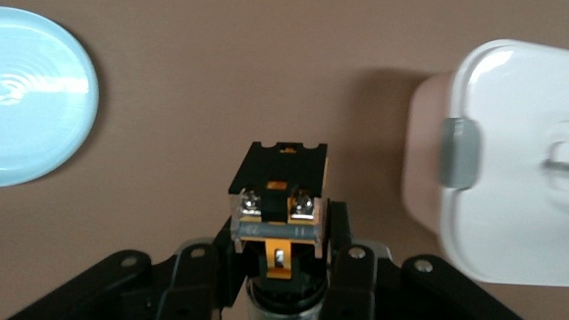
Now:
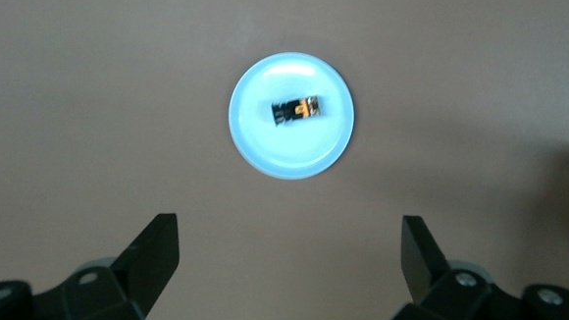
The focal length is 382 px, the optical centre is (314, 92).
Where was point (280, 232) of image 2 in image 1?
[15, 270]
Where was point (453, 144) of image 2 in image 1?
[237, 94]
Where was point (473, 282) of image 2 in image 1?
on the gripper
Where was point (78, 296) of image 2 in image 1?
on the gripper
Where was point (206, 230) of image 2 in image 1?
out of view
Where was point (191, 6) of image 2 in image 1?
out of view
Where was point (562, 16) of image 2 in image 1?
out of view
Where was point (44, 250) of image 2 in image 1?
out of view
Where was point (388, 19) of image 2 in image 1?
out of view
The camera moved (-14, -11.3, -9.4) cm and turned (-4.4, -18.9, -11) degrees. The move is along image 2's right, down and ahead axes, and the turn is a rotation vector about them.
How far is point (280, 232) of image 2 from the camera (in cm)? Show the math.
In image 1: (15, 270)
Lens distortion: small
Corrected for the turn = (15, 270) rotated by (4.4, 18.9, 11) degrees = (166, 171)
Disparity in x = 166 - 280 = -114 px
Pixels from centre = 166 - 314 = -148 px
Depth = (focal length * move right - pixels from centre * move ahead) / disparity = (382 * (-14) - (-148) * (-9.4)) / (-114) = (-5348 - 1391.2) / (-114) = -6739.2 / (-114) = 59.1 cm
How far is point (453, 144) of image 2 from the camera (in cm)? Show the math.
In image 1: (237, 94)
Lens distortion: small
Corrected for the turn = (237, 94) rotated by (4.4, 18.9, 11) degrees = (367, 62)
Disparity in x = 367 - 453 = -86 px
Pixels from centre = 367 - 314 = 53 px
Depth = (focal length * move right - pixels from centre * move ahead) / disparity = (382 * (-14) - 53 * (-9.4)) / (-86) = (-5348 - (-498.2)) / (-86) = -4849.8 / (-86) = 56.4 cm
